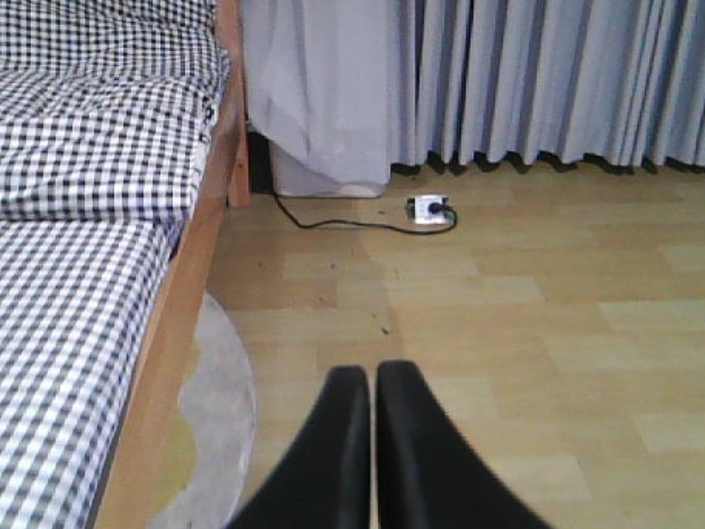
which is nearer, the spot at (350, 363) or the spot at (586, 481)
spot at (586, 481)

I want to know how far the spot at (593, 116) is from the spot at (350, 363). Give it in meters. Digits only.
1.26

Please determine whether the spot at (144, 16) is closer to the camera than the spot at (605, 127). True or false?
true

Quick one: the spot at (415, 51) nearer the lens than the spot at (104, 229)? True or false?
false

What's the distance from my viewpoint to the spot at (593, 116)? Give it in meters. Digits only.
2.36

